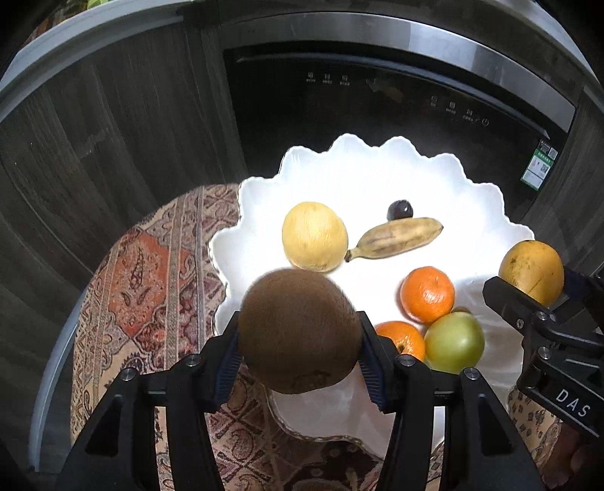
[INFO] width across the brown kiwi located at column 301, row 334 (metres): 0.051
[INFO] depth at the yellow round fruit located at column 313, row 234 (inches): 6.6
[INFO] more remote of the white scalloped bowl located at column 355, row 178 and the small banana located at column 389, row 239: white scalloped bowl
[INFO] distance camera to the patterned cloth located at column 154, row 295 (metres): 0.207
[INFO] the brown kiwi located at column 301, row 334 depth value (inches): 3.2
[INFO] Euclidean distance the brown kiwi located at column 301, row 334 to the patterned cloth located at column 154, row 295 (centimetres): 19.8
